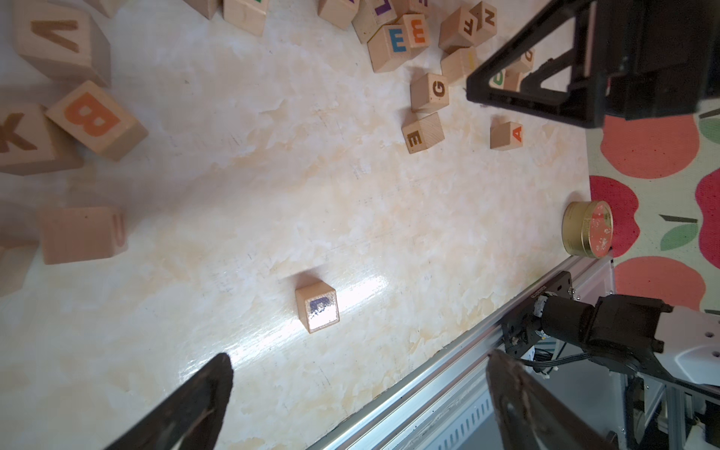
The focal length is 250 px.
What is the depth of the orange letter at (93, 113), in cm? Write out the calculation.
Real size ~ 1.6 cm
Endpoints: (83, 126), (101, 104)
Size in the image = sqrt((101 - 83)**2 + (126 - 104)**2) = 28 px
Depth = focal length * real size / size in the image = 250 * 1.6 / 28 = 14.3 cm
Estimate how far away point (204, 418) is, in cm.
8.1
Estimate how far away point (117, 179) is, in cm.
17.4
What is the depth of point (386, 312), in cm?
28.3
